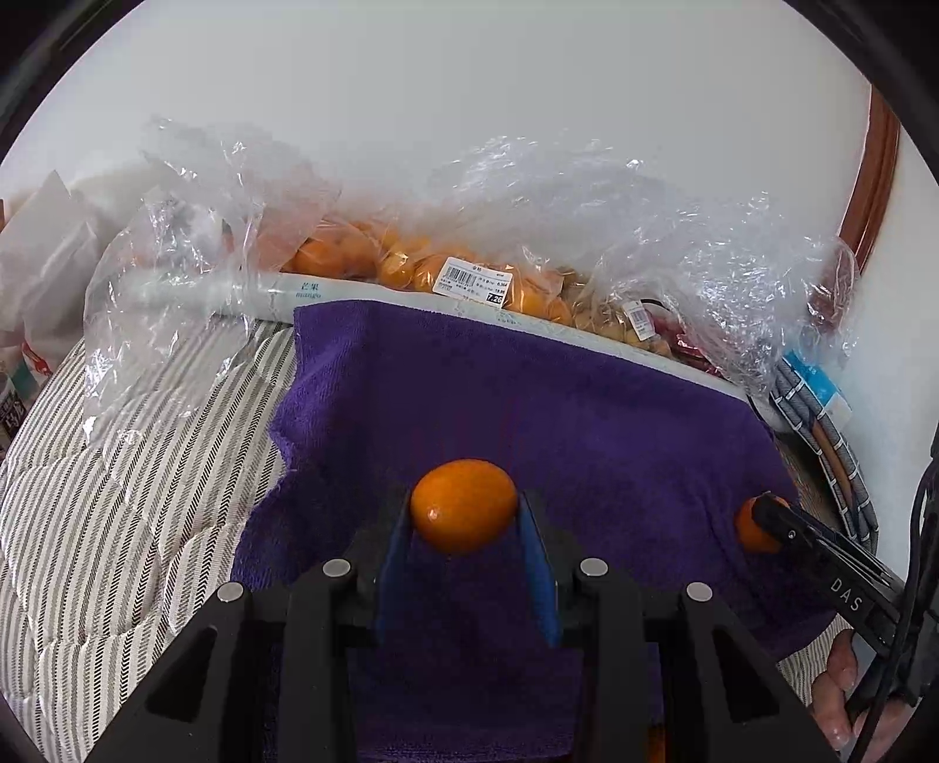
If this photo were printed as a transparency, would the purple towel at (640, 459) appear on the left or right when viewed face-up?
right
Would the purple towel at (640, 459) be left of centre in a horizontally flipped copy of this image?
yes
